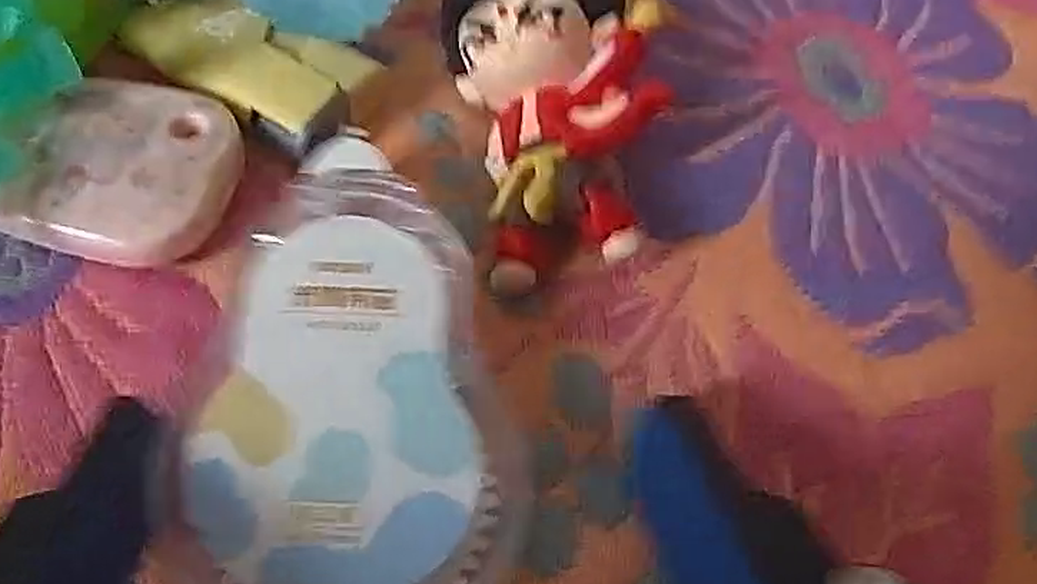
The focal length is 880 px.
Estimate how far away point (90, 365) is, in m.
0.128
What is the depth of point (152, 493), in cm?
10.1
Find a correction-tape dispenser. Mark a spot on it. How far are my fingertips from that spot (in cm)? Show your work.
Where the fingertips would meet: pixel (399, 428), depth ~ 12.9 cm
Correction-tape dispenser: pixel (346, 432), depth ~ 10.3 cm
Ahead = object depth - fingertip depth = 10.3 - 12.9 = -2.6 cm
Right of the fingertips ~ -0.6 cm
Down from the fingertips ~ -0.7 cm
Distance = sqrt(ahead**2 + right**2 + down**2) = sqrt((-2.6)**2 + (-0.6)**2 + (-0.7)**2) = 2.8 cm
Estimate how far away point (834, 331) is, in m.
0.127
